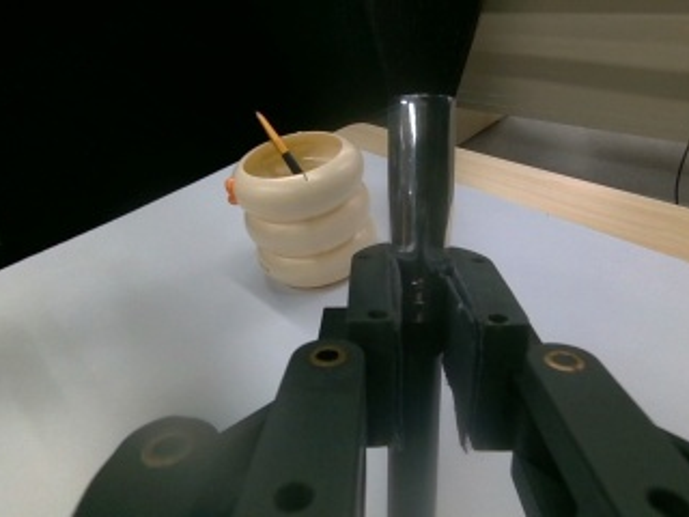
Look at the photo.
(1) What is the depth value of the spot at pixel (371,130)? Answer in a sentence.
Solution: The spot at pixel (371,130) is at a depth of 26.4 in.
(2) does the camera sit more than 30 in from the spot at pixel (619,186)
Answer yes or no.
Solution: yes
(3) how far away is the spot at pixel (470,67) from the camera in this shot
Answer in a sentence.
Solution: The depth of the spot at pixel (470,67) is 63.0 in.
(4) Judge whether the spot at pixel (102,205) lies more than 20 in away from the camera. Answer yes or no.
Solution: yes
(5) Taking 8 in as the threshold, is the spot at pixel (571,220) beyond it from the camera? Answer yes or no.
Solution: yes
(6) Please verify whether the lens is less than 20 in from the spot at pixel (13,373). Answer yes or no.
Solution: yes
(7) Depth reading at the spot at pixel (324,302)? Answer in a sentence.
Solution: The camera sees the spot at pixel (324,302) at a depth of 14.3 in.
